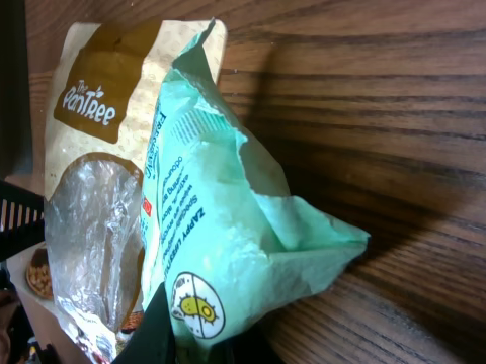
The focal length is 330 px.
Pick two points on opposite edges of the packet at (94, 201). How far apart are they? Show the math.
Real size ≈ 19.0 cm
Endpoints: (65, 331), (135, 28)
Apparent size = √((135 − 65)² + (331 − 28)²) = 311 px
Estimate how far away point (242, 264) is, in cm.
6.2
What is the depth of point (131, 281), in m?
0.172
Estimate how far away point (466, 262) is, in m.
0.076
